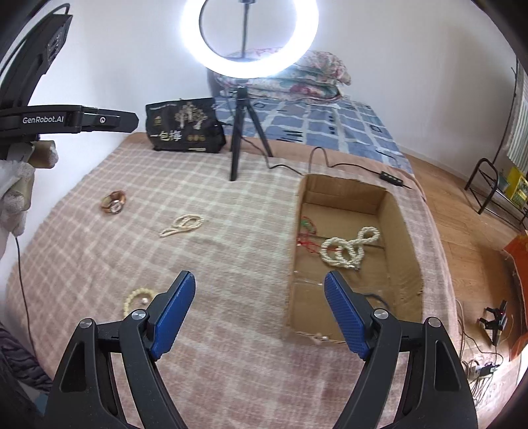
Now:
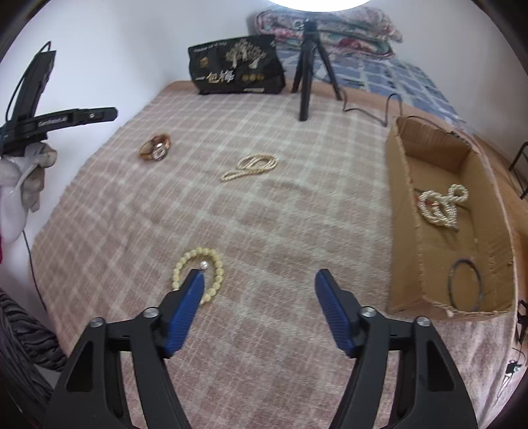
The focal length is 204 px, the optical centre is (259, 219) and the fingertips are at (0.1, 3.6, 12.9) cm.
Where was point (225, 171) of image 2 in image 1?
[163, 228]
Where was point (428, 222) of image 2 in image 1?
[329, 265]
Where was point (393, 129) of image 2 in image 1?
[303, 185]
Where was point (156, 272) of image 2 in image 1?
[113, 304]
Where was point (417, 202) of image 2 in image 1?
[319, 249]
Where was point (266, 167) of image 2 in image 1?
[193, 226]
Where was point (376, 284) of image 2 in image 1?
[271, 318]
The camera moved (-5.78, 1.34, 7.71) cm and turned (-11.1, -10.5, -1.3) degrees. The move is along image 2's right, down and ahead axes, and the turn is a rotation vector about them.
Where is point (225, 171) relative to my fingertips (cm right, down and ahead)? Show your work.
Match in image 1: (163, 228)
Lens distortion: too large to triangulate
Depth ≈ 27.7 cm
Right of the camera ≈ -4.8 cm
Down from the camera ≈ -6.7 cm
From the fingertips = (right, down, depth) - fingertips = (-4.8, -6.7, 27.7) - (0.1, 3.6, 12.9) = (-4.9, -10.3, 14.8) cm
Would closing now pinch that exact spot? no
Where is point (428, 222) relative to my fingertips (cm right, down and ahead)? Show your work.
Match in image 1: (329, 265)
Lens distortion: too large to triangulate
Depth ≈ 18.6 cm
Right of the camera ≈ 20.8 cm
Down from the camera ≈ 0.4 cm
From the fingertips = (right, down, depth) - fingertips = (20.8, 0.4, 18.6) - (0.1, 3.6, 12.9) = (20.7, -3.2, 5.7) cm
Would closing now pinch that exact spot? no
